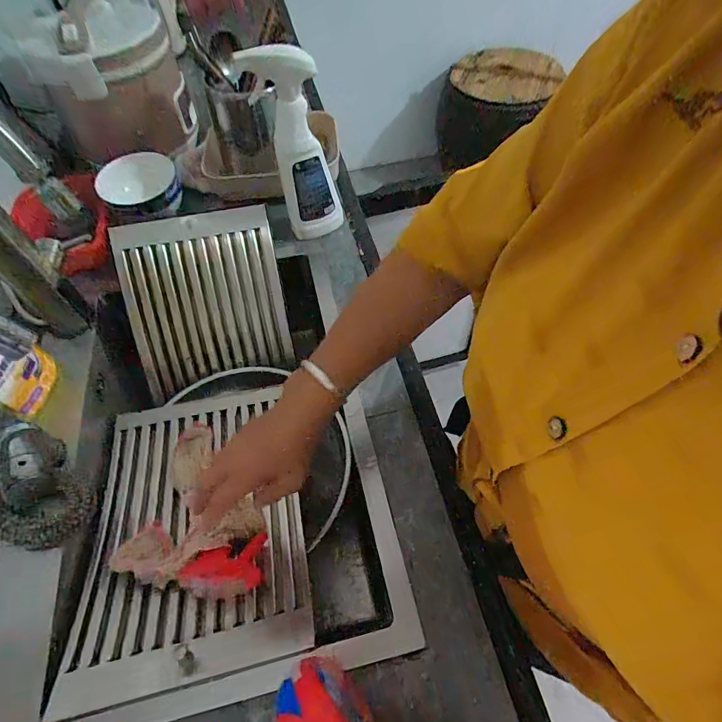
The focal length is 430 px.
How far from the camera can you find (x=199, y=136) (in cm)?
81.7

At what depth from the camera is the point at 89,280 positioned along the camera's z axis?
24.07 inches

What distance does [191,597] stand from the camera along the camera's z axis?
0.438 meters

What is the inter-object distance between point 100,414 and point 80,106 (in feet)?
1.657

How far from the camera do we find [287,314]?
784mm

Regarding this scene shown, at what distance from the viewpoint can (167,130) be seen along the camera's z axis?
0.786 m

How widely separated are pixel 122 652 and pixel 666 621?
45.7 centimetres

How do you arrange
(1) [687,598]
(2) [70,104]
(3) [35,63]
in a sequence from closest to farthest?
(1) [687,598]
(3) [35,63]
(2) [70,104]

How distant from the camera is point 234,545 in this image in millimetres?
459

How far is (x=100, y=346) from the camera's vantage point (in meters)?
0.614

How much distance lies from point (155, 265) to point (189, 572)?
454 millimetres

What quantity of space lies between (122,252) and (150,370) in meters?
0.180

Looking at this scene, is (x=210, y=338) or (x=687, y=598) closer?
(x=687, y=598)

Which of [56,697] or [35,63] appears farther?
[35,63]

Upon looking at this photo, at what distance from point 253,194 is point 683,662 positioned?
79.2cm

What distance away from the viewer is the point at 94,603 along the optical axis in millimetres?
438

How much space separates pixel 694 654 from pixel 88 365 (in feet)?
2.291

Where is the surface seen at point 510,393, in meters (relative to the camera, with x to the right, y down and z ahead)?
(0.097, 0.021, 0.276)

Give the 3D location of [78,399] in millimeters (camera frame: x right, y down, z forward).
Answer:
(-397, 54, 597)

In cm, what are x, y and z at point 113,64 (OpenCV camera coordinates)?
(-35.8, -42.9, 61.4)

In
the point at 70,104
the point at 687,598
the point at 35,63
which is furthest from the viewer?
the point at 70,104

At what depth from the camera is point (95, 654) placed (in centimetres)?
41.0

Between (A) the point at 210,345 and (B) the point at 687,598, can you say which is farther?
(A) the point at 210,345
